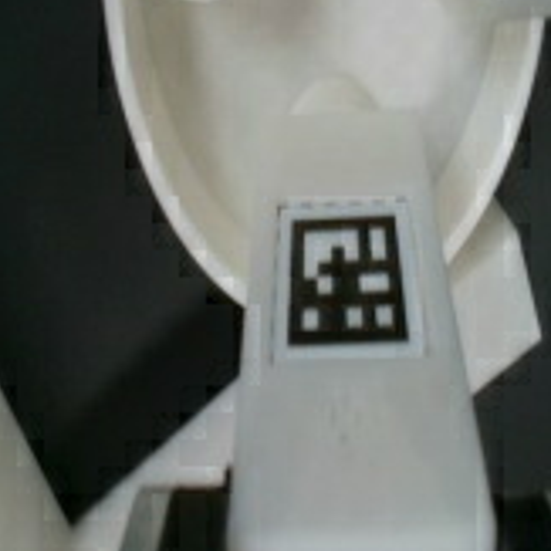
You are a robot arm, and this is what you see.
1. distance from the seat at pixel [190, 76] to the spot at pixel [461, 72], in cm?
7 cm
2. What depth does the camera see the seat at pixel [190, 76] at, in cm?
15 cm
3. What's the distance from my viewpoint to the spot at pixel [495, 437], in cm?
19 cm
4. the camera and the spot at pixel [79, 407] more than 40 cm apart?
nope
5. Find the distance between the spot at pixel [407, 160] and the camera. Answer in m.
0.10 m
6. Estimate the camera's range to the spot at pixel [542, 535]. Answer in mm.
75 mm
